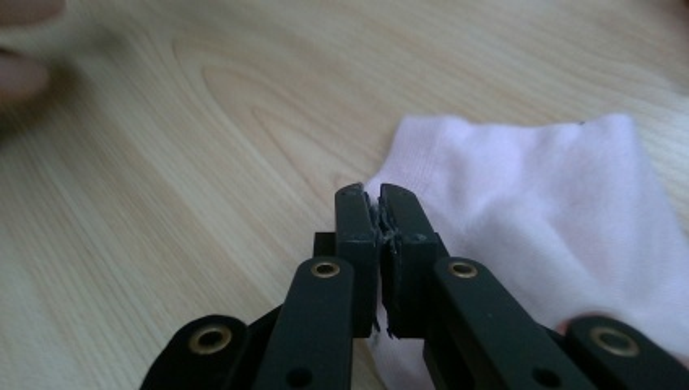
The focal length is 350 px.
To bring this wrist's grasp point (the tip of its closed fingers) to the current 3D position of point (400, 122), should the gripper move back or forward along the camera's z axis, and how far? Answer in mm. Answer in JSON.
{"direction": "forward", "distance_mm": 31}

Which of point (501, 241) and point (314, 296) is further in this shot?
point (501, 241)

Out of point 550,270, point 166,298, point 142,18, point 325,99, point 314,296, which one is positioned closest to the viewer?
point 314,296

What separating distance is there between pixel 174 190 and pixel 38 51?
126 millimetres

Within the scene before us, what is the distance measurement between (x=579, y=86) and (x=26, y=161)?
0.231m

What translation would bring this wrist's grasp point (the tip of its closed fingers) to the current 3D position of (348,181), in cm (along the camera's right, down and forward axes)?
(-0.7, -1.1, 1.8)

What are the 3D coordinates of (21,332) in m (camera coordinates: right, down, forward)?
(-0.100, 0.043, 0.109)

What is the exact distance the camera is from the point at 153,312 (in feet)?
0.361

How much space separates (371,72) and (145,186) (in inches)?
4.13

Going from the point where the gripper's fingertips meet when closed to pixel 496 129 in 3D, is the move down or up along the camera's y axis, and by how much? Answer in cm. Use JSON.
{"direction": "up", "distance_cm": 2.8}

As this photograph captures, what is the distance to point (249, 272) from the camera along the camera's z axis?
115mm

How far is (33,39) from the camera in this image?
0.602 ft

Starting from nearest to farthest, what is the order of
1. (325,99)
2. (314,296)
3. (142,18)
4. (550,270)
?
(314,296)
(550,270)
(325,99)
(142,18)

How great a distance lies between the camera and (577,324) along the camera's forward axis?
0.184 feet

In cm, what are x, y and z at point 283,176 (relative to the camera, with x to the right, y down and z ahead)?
(-2.3, -0.7, 13.3)

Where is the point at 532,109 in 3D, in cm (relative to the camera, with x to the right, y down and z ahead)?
(7.7, -3.5, 14.4)

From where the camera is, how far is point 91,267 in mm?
119

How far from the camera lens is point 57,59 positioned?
175 mm

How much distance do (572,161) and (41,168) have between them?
0.627 feet

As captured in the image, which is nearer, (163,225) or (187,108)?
(163,225)

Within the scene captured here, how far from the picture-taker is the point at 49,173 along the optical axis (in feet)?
0.458

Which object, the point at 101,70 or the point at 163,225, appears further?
the point at 101,70

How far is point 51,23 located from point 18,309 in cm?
16.1

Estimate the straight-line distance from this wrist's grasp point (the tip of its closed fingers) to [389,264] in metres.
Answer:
0.036

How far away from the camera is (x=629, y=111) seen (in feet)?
0.460

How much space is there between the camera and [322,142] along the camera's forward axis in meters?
0.140
